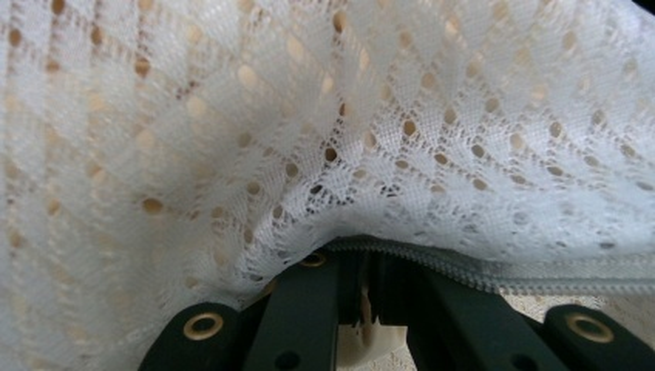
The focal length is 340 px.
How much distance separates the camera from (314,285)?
68 millimetres

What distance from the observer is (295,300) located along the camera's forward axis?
0.210 ft

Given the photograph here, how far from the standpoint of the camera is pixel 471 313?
0.061 m

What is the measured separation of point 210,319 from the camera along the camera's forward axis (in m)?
0.064

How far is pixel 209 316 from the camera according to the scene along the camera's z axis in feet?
0.204

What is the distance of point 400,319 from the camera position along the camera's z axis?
0.082 meters

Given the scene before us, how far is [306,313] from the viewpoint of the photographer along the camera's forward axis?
0.061m
